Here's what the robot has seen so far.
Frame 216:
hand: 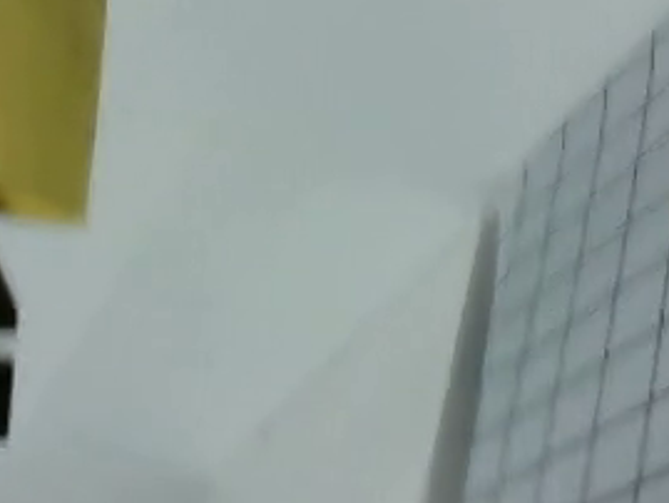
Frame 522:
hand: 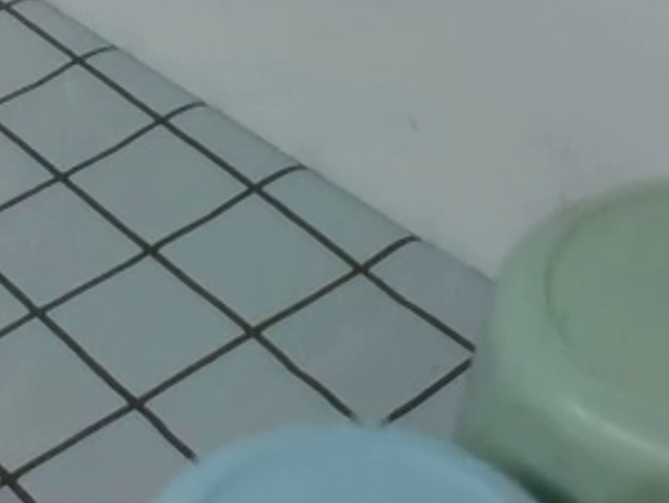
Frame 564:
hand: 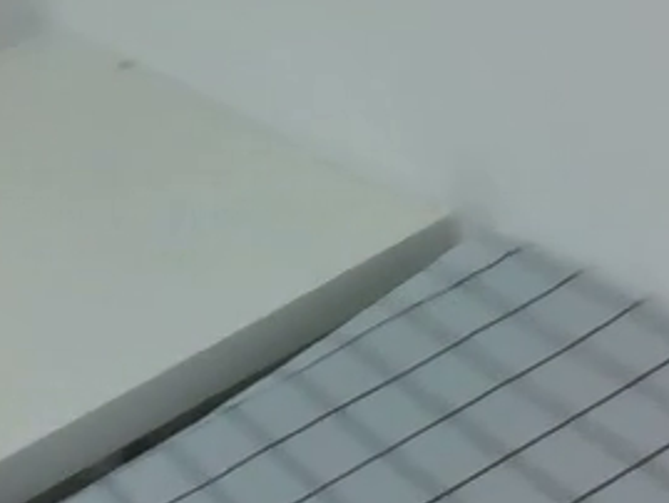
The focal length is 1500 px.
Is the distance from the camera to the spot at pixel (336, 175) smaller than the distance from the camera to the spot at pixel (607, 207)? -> no
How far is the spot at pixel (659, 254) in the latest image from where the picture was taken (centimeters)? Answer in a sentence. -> That's 82.8 centimeters.
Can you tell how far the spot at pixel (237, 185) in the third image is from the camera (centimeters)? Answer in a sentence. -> It's about 109.8 centimeters away.
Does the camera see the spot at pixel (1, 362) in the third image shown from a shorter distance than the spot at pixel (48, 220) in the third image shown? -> yes
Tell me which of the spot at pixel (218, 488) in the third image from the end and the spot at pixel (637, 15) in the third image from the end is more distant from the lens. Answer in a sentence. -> The spot at pixel (218, 488) in the third image from the end is the farther one.
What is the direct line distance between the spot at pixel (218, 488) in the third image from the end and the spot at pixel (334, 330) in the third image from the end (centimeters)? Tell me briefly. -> Estimated: 35.3 centimeters.
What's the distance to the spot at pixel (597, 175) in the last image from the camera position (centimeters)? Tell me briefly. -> Close to 84.3 centimeters.
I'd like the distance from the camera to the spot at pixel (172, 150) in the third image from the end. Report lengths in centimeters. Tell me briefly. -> Roughly 108.5 centimeters from the viewpoint.
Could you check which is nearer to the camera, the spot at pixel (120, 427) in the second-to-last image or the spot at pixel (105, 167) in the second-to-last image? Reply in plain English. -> Going with the spot at pixel (120, 427) in the second-to-last image.
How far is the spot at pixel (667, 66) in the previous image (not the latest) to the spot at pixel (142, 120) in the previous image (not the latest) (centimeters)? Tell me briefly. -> Somewhere around 20.8 centimeters.
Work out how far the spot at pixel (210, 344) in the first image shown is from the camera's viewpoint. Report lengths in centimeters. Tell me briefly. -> Roughly 132.3 centimeters from the viewpoint.
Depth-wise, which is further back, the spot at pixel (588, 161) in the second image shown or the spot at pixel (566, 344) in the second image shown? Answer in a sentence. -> That's the spot at pixel (588, 161) in the second image shown.
